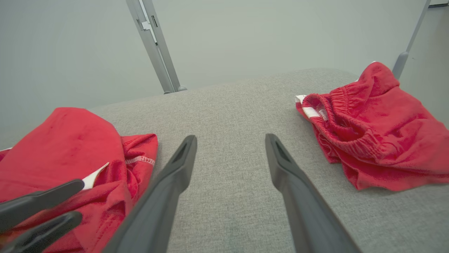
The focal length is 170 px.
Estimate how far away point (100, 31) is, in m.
0.561
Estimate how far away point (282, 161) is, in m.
0.085
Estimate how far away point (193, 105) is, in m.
0.333
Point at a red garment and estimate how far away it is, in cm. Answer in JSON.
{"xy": [381, 135], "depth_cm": 15.5}
